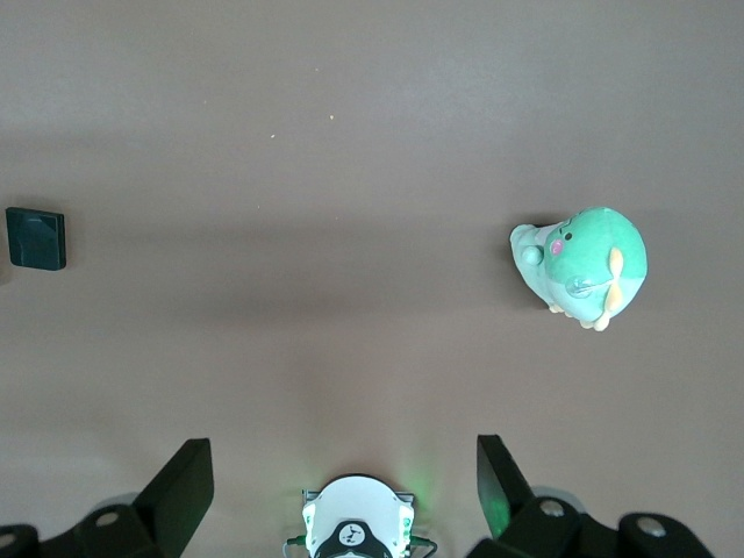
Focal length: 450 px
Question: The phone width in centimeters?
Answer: Somewhere near 7.7 cm.

